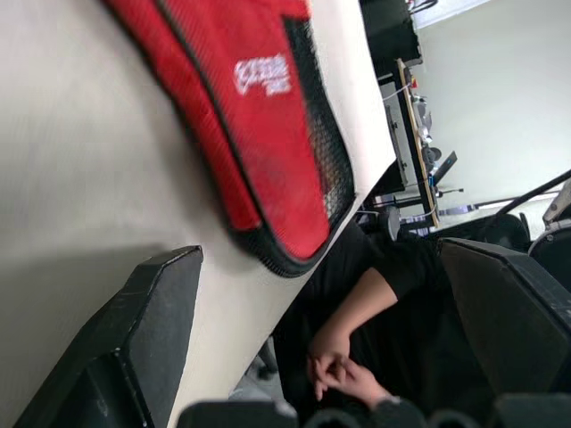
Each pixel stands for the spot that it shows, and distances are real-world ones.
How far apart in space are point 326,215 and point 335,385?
55.9 centimetres

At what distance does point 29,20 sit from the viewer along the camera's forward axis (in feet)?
0.26

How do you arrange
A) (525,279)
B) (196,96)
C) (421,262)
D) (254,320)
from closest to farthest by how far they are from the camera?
1. (525,279)
2. (196,96)
3. (254,320)
4. (421,262)

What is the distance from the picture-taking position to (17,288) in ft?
0.24

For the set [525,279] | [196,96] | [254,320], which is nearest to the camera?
[525,279]

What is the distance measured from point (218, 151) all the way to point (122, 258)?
0.147 ft

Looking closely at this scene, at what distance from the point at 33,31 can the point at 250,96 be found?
0.228ft

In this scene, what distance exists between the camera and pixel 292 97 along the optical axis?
7.30 inches

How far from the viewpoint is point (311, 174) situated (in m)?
0.19

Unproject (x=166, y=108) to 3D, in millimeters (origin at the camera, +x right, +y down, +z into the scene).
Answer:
(-38, -34, 112)

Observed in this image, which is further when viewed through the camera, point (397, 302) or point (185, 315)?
point (397, 302)

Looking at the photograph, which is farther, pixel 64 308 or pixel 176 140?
pixel 176 140

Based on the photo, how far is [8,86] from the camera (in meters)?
0.07

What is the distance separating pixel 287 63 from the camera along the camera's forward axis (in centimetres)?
18.6

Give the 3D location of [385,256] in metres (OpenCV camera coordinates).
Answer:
(0.237, 0.098, 0.830)

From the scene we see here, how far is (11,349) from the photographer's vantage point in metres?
0.07

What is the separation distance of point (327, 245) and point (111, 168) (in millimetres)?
127

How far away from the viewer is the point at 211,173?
0.13m

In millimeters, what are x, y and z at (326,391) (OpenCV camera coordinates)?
(82, 352, 693)

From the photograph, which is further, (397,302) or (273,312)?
(397,302)

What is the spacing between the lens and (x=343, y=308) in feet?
2.45

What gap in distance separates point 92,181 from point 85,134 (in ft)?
0.04

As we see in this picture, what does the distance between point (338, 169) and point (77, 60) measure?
0.551 ft
